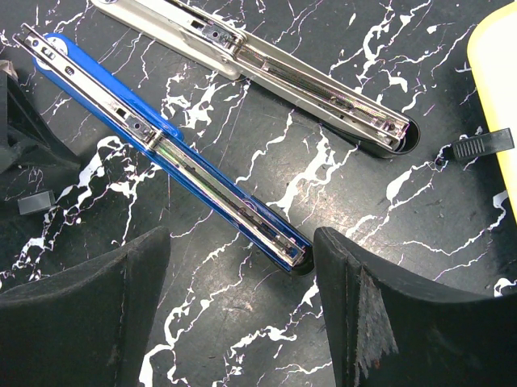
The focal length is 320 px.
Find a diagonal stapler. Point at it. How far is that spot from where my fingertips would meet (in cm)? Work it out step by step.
Where the fingertips would meet: at (241, 232), depth ≈ 14.9 cm
Diagonal stapler: at (386, 133), depth ≈ 20.8 cm
Forward = object depth - fingertip depth = 20.8 - 14.9 = 5.9 cm
Right of the fingertips ≈ 9.2 cm
Down from the fingertips ≈ -5.8 cm
Distance = √(forward² + right² + down²) = √(5.9² + 9.2² + (-5.8)²) = 12.4 cm
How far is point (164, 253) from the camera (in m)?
0.142
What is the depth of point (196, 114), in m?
0.252
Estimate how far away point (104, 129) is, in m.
0.260
